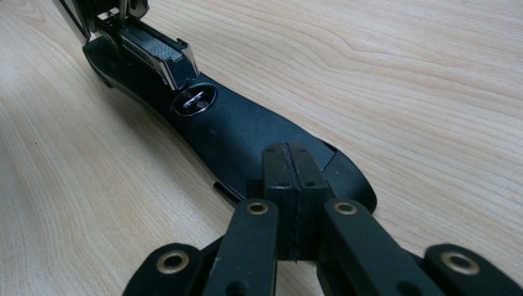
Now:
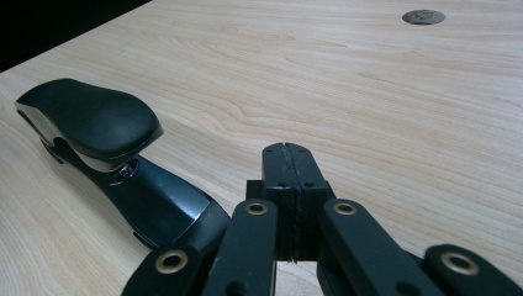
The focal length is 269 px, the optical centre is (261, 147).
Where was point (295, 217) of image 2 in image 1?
on the gripper
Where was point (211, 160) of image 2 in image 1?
[310, 102]
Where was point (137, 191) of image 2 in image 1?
[215, 130]
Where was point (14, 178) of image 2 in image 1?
[54, 98]
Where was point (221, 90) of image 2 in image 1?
[312, 16]
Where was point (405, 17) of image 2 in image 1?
out of view
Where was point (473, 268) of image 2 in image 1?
on the gripper
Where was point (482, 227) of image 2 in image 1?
out of view
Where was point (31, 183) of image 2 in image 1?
[73, 105]
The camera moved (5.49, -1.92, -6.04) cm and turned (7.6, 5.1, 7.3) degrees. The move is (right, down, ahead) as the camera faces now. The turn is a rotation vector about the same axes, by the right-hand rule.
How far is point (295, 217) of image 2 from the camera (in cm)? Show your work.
Same point in image 1: it moves with the camera, so can't triangulate
Depth by eye ≈ 7.7 cm
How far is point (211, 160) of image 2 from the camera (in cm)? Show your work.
Same point in image 1: (310, 102)
Lens distortion: small
Without the rotation = (310, 102) rotated by (-7.6, -5.1, -7.3) degrees = (281, 134)
Disparity in x = 281 − 211 = 70 px
Pixels from centre = 281 − 261 = 20 px
Depth = (focal length × move right − pixels from centre × move ahead) / disparity = (269 × 5.49 − 20 × (-6.04)) / 70 = (1476.81 − (-120.8)) / 70 = 1597.61 / 70 = 22.8 cm
